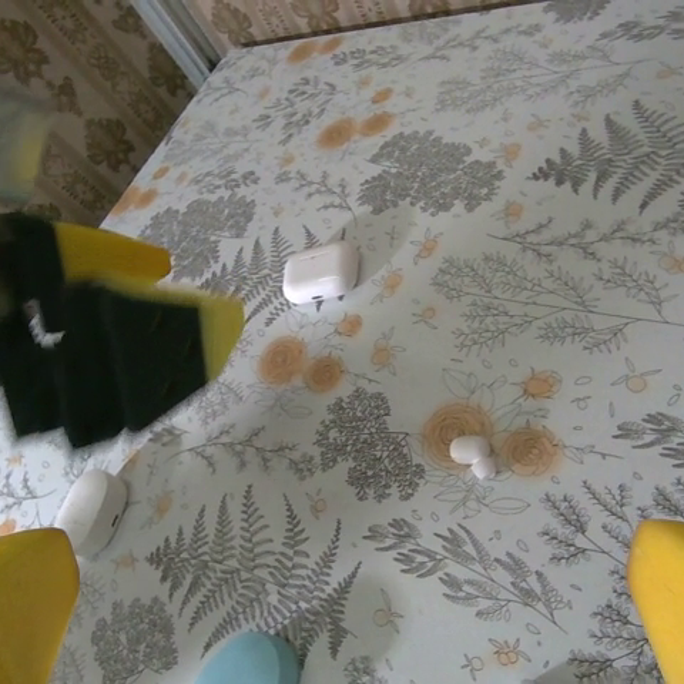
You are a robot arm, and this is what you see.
[request] what length is the small white boxy charging case at (x=321, y=272)
I need it in mm. Digits only.
[reply] 59
[request] I'm trying to tell which is farther from the camera, the tiny white plastic earbuds at (x=470, y=453) or the small white boxy charging case at (x=321, y=272).
[reply] small white boxy charging case
[request] What's the camera's distance to the floral-print table at (x=627, y=214)? I need it in mm. Digits only.
[reply] 339
[request] For a 50mm opening, is the tiny white plastic earbuds at (x=470, y=453) narrow enough?
[reply] yep
[request] Tell me how wide the small white boxy charging case at (x=321, y=272) is. I need it in mm. Digits only.
[reply] 42
